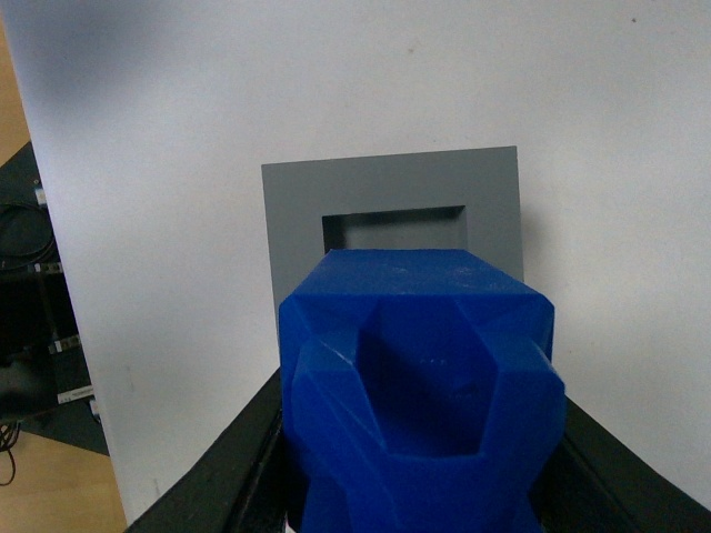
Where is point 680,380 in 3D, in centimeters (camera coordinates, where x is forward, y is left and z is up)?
(25.1, -18.6, -6.2)

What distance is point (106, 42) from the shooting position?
0.234 m

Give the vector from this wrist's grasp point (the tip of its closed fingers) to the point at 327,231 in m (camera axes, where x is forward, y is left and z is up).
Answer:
(0.055, 0.018, 0.037)

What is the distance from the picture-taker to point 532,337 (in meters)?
0.072

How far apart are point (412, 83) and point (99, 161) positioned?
0.570 feet

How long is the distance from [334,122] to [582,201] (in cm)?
14.4

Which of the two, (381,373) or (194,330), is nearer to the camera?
(381,373)

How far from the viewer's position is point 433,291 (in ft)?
0.245

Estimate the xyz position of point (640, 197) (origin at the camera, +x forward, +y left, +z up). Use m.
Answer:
(0.247, -0.160, 0.042)

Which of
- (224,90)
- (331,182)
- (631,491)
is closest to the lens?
(631,491)

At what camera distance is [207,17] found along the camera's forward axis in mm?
235

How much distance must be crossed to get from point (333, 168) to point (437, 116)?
0.376 feet

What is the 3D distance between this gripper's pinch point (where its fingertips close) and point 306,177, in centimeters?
7.7

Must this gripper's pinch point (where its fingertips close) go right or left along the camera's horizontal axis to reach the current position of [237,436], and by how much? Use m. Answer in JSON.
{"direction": "left", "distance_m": 0.027}

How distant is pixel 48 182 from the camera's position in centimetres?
23.6

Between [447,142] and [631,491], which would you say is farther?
[447,142]

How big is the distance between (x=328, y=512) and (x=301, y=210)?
0.331 ft

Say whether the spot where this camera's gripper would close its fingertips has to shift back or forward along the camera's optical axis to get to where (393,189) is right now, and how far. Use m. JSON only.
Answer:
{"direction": "forward", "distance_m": 0.048}

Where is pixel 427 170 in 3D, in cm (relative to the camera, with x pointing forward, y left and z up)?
(14.9, -2.4, 3.4)

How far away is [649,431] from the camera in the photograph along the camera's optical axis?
0.251 m

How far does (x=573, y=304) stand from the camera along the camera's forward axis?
247 millimetres

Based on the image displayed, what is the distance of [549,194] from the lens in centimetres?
24.4

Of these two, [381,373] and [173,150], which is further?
[173,150]

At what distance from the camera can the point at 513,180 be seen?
0.151m

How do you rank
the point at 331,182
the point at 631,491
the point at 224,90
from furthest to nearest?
the point at 224,90 → the point at 331,182 → the point at 631,491

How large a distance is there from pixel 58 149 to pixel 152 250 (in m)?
0.074

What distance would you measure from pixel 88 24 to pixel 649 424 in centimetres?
38.1
